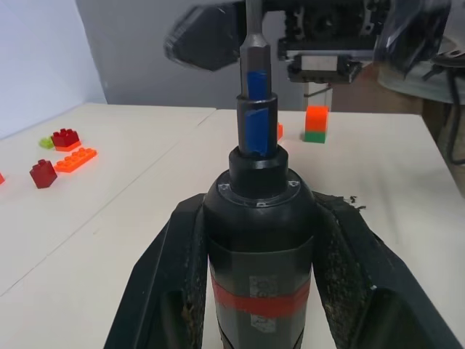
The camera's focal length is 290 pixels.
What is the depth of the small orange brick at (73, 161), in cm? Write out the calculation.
Real span ≈ 6.6 cm
Edge pixels: (58, 171), (93, 149)
Span in pixels = √((93 − 58)² + (171 − 149)²) = 41 px
Depth = focal length × real span ÷ span in pixels = 290 × 6.6 ÷ 41 = 46.7 cm
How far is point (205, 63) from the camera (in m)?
0.127
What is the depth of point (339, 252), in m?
0.069
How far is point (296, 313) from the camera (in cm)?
8.9
